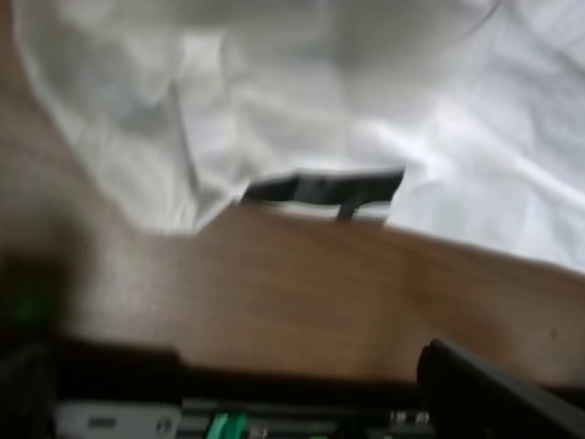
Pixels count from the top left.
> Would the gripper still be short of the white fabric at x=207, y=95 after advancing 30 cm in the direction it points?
No.
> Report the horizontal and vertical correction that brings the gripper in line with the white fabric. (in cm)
Left by 1.4 cm, then up by 4.3 cm.
